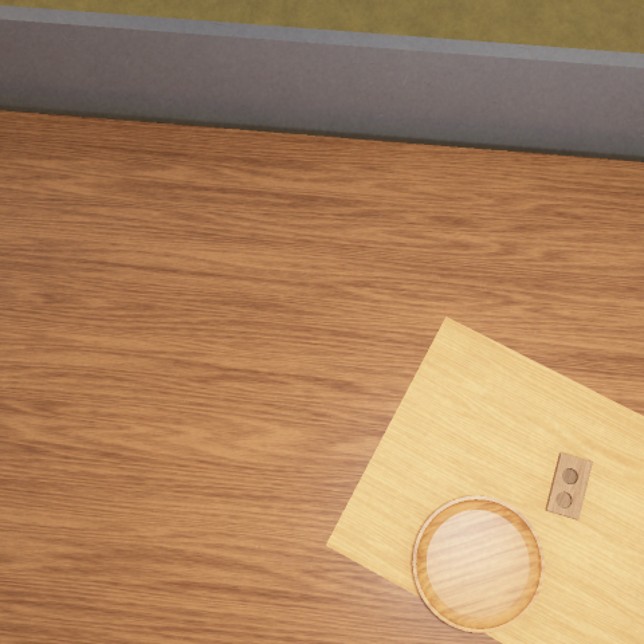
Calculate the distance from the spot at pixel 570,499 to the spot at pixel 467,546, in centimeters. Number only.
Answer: 15.3
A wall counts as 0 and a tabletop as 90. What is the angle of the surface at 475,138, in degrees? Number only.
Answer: 0
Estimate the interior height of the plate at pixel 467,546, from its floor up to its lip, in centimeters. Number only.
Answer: 1.1
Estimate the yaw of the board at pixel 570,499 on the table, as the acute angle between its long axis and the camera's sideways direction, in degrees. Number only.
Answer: 72
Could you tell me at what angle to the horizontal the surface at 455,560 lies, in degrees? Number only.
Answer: 0
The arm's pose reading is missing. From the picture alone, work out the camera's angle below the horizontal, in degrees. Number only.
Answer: 76
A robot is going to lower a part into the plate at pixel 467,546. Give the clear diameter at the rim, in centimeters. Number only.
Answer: 16.5
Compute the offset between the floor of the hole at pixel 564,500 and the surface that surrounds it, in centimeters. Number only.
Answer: 0.9
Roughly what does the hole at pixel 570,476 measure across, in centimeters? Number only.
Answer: 2.2
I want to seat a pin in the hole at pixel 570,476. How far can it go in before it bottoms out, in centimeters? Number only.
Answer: 1.4
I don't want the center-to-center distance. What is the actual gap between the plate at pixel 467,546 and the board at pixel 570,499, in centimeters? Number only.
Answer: 2.8
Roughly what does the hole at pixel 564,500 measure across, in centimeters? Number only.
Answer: 2.2
